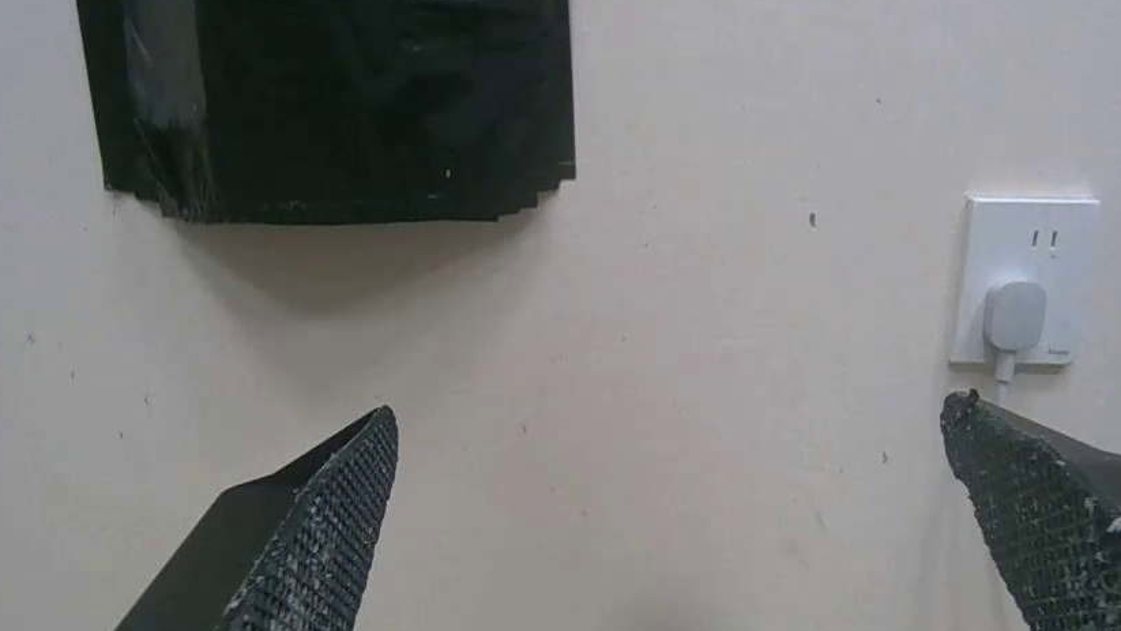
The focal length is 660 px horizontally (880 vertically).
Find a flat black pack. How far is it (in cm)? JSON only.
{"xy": [328, 66], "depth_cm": 38.5}
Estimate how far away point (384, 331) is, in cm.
48.5
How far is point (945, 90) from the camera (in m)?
0.43
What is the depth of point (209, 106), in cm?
38.8
